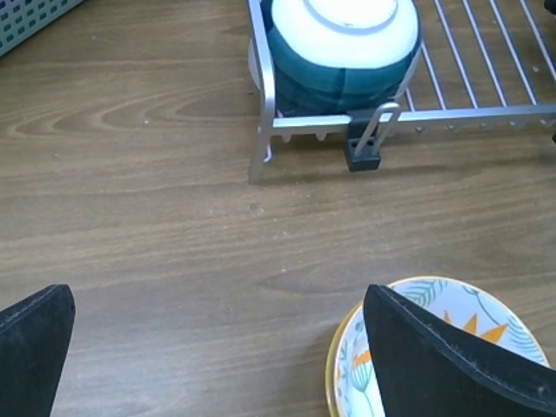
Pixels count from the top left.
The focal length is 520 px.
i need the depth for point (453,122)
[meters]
~0.351 meters.
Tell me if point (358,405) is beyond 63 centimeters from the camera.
No.
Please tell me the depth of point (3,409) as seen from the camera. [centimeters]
~10.1 centimeters.
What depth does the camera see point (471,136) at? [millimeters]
~425 millimeters.
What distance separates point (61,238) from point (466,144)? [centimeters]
~31.3 centimeters.
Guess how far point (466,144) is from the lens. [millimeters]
~421 millimeters.
